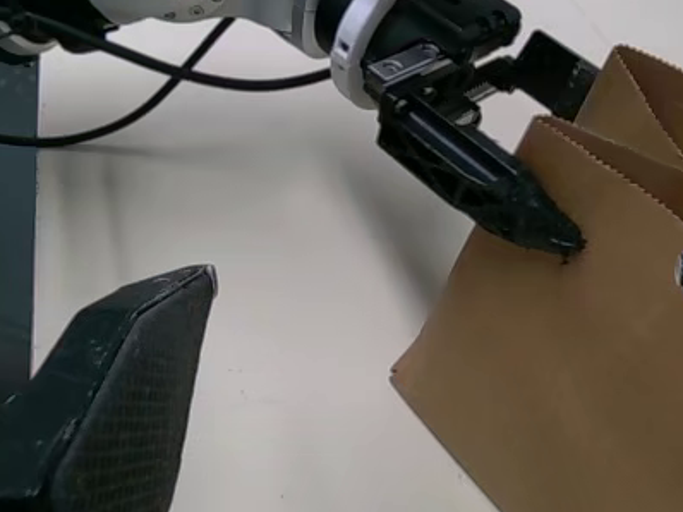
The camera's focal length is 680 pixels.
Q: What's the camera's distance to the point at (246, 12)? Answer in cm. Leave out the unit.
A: 28.0
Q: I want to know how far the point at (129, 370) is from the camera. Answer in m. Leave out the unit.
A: 0.072
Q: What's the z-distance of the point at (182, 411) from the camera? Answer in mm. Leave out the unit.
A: 90
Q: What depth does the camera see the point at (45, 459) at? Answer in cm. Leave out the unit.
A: 6.1
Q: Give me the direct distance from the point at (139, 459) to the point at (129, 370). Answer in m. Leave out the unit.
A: 0.011
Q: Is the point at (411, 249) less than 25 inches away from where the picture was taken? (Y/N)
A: Y.
